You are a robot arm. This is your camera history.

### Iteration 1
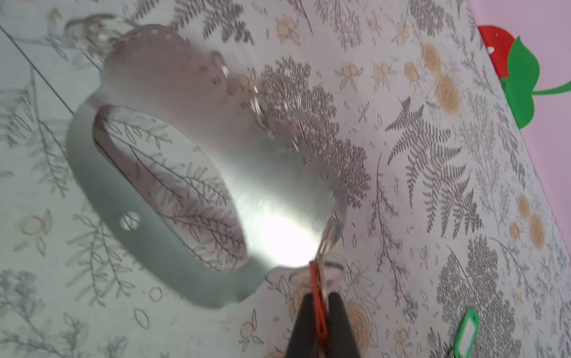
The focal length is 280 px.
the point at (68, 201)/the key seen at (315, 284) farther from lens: the point at (68, 201)

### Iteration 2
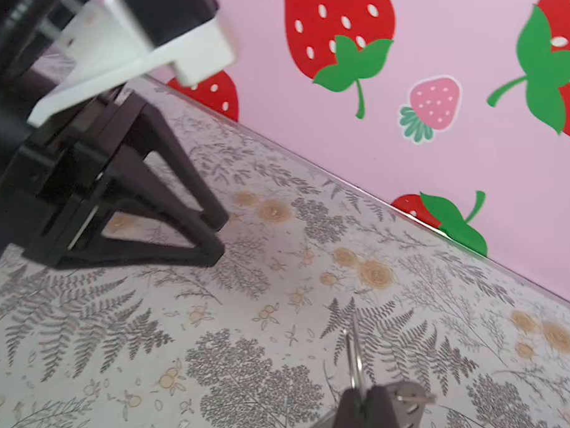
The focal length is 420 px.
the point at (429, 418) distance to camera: 36.3 cm
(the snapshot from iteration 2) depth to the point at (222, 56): 19.2 cm
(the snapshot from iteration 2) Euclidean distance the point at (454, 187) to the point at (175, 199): 41.6 cm
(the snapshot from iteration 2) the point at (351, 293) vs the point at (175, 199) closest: the point at (175, 199)
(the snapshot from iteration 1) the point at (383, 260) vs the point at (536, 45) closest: the point at (383, 260)
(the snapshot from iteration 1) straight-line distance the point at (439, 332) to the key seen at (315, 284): 22.0 cm
